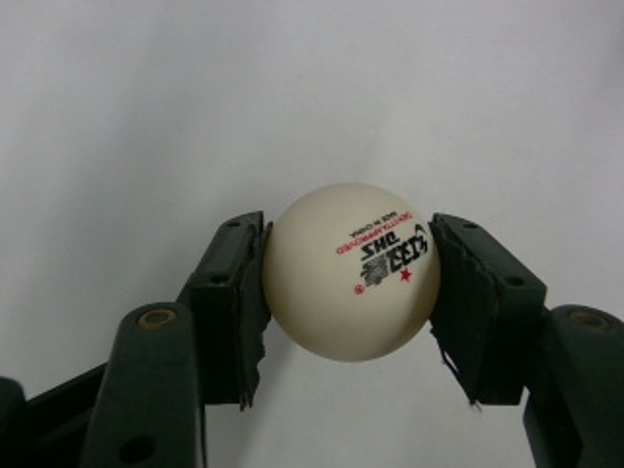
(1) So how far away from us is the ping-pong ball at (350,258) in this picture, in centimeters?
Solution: 7.0 cm from the camera.
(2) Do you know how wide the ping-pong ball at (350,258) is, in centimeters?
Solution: Best guess: 3.3 cm.
